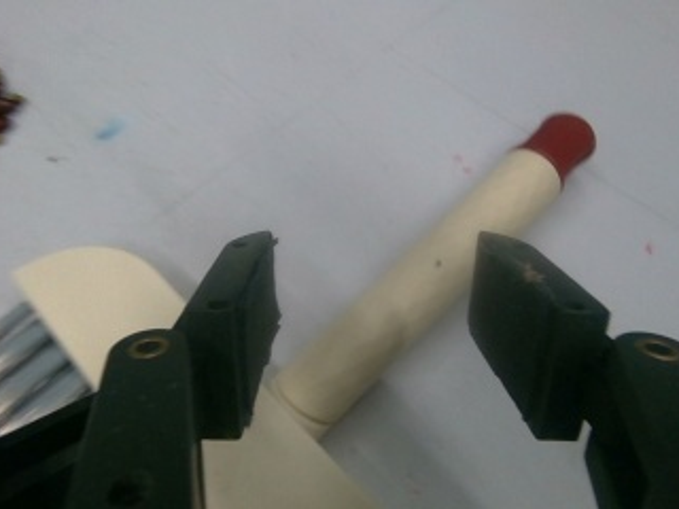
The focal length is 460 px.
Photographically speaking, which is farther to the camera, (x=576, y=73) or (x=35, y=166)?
(x=576, y=73)

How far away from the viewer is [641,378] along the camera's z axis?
0.062 metres

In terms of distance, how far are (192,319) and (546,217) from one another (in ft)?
0.471

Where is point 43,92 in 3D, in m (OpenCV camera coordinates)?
(-0.122, -0.067, 0.187)

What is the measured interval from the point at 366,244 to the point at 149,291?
7.3 centimetres

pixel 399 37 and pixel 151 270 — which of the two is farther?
pixel 399 37

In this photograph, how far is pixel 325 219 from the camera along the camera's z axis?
0.546 ft

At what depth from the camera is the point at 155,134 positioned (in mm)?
180

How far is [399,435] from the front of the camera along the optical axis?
13.3cm

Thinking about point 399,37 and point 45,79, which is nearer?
point 45,79

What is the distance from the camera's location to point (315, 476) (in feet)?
0.345

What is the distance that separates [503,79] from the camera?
0.206 m

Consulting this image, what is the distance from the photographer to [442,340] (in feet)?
0.484

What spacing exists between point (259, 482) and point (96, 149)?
138 mm

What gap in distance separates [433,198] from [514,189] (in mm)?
29

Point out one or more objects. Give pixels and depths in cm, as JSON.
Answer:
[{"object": "brush handle", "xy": [440, 281], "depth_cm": 14.6}, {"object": "red cap", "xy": [561, 138], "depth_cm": 17.1}]

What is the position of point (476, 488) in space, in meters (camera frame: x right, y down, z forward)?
(0.038, 0.065, 0.128)

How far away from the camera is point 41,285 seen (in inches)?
4.94
